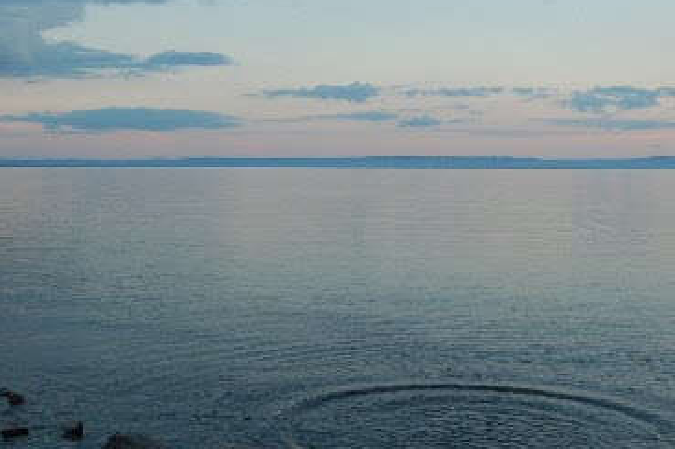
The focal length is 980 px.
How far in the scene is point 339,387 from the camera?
100 feet

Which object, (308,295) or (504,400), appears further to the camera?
(308,295)

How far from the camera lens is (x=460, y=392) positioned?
3023 cm

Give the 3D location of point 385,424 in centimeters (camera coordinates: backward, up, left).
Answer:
(-2672, -534, -125)

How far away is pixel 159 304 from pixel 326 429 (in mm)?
21908

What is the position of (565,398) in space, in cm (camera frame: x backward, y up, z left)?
(-3012, -515, -673)

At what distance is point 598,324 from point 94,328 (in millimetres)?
21418

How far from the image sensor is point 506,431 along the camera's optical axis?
26.5 m

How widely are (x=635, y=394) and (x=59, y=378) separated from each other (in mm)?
17988

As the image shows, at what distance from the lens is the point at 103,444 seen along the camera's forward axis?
23.5 meters

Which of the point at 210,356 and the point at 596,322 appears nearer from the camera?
the point at 210,356

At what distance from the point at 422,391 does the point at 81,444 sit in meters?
10.8

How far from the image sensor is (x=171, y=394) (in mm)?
29505

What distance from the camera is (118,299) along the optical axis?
1893 inches

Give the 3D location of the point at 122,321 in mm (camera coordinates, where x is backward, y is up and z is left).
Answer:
(-41726, -4180, 9273)

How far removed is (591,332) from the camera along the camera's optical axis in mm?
41513

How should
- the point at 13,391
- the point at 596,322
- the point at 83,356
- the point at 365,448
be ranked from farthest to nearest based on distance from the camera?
the point at 596,322
the point at 83,356
the point at 13,391
the point at 365,448

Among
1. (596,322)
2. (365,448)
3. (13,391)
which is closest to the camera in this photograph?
(365,448)

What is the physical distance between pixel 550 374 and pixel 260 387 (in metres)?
9.75

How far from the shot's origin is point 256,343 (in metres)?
37.3

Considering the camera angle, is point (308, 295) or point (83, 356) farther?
point (308, 295)

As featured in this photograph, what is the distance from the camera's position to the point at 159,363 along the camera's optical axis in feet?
110

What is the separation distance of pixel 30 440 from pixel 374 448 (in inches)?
339
